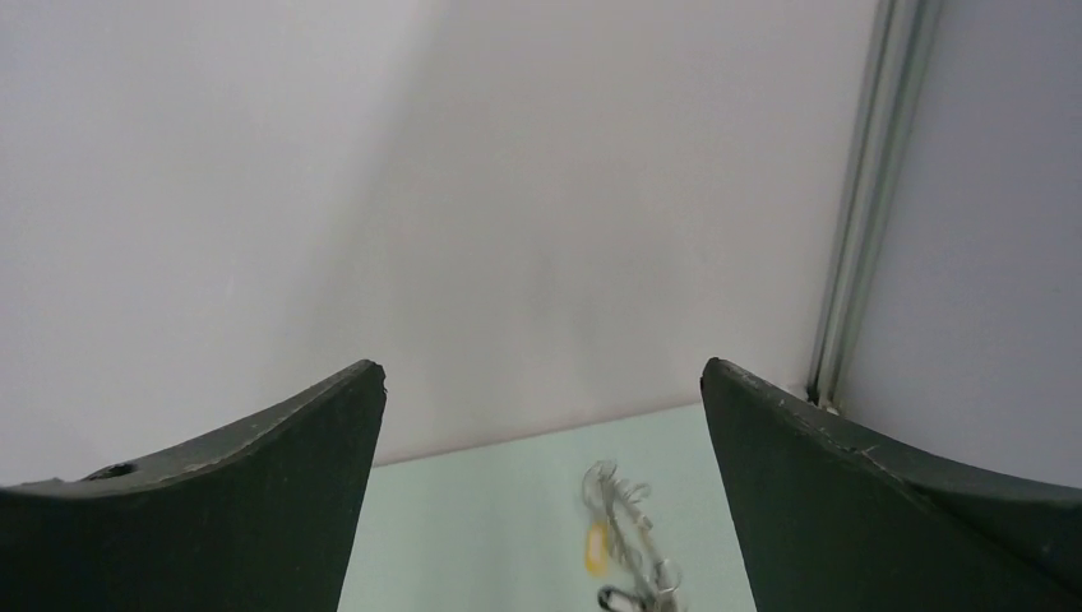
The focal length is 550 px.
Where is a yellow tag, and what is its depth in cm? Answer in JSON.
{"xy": [599, 529], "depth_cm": 58.3}
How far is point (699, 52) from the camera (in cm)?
44.9
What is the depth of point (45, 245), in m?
0.478
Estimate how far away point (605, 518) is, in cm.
59.2
